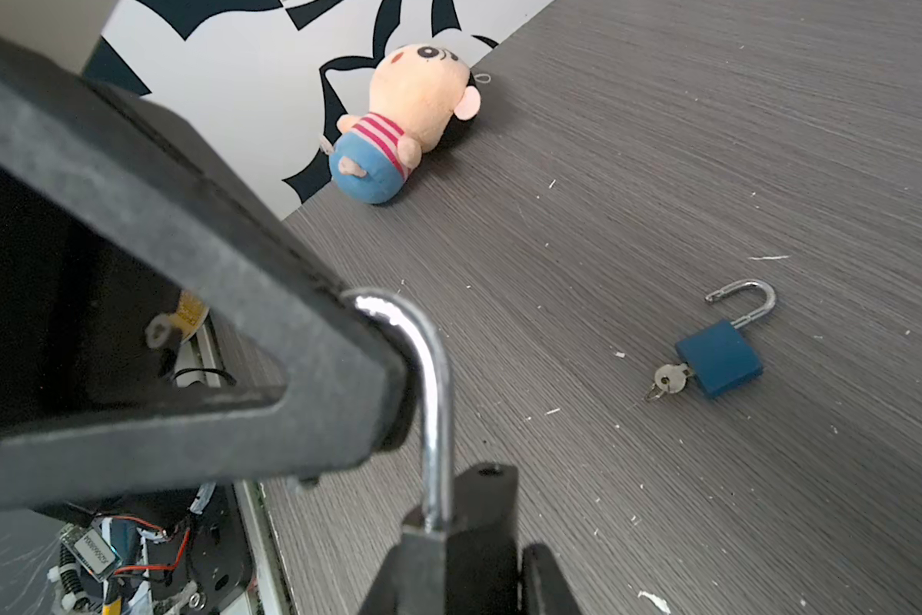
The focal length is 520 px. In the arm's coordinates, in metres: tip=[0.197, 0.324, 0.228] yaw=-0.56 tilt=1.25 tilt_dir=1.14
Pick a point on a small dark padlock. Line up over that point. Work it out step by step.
Small dark padlock: pixel (422, 585)
Where the gripper would land: (465, 568)
Offset right in the image: about 0.004 m
Offset up in the image: about -0.008 m
Image right, in the arm's axes = (cos(yaw), sin(yaw)) = (cos(-0.56), sin(-0.56)) = (0.847, -0.531)
Image up, in the arm's axes = (-sin(yaw), cos(yaw)) = (0.531, 0.847)
Move = offset right * image right + offset up * image up = 0.004 * (0.847, -0.531) + (-0.008) * (0.531, 0.847) = (-0.001, -0.009) m
New position = tip + move = (0.197, 0.324) + (-0.001, -0.009) = (0.196, 0.315) m
Distance to move = sqrt((-0.001)^2 + (-0.009)^2) = 0.009 m
Lined up before the move (within 0.02 m)? 0.009 < 0.02, so yes
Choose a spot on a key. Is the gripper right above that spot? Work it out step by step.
Key: pixel (668, 379)
Where the gripper would land: (465, 568)
Offset right in the image: about 0.052 m
Offset up in the image: about 0.147 m
Image right, in the arm's axes = (cos(yaw), sin(yaw)) = (cos(-0.56), sin(-0.56)) = (0.847, -0.531)
Image up, in the arm's axes = (-sin(yaw), cos(yaw)) = (0.531, 0.847)
Move = offset right * image right + offset up * image up = 0.052 * (0.847, -0.531) + 0.147 * (0.531, 0.847) = (0.122, 0.097) m
New position = tip + move = (0.197, 0.324) + (0.122, 0.097) = (0.319, 0.421) m
Distance to move = sqrt(0.122^2 + 0.097^2) = 0.156 m
Lined up (within 0.02 m)? 0.156 >= 0.02, so no
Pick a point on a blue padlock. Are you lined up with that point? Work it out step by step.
Blue padlock: pixel (720, 356)
Where the gripper would land: (465, 568)
Offset right in the image: about 0.083 m
Offset up in the image: about 0.148 m
Image right, in the arm's axes = (cos(yaw), sin(yaw)) = (cos(-0.56), sin(-0.56)) = (0.847, -0.531)
Image up, in the arm's axes = (-sin(yaw), cos(yaw)) = (0.531, 0.847)
Move = offset right * image right + offset up * image up = 0.083 * (0.847, -0.531) + 0.148 * (0.531, 0.847) = (0.149, 0.081) m
New position = tip + move = (0.197, 0.324) + (0.149, 0.081) = (0.346, 0.405) m
Distance to move = sqrt(0.149^2 + 0.081^2) = 0.170 m
Lined up (within 0.02 m)? 0.170 >= 0.02, so no
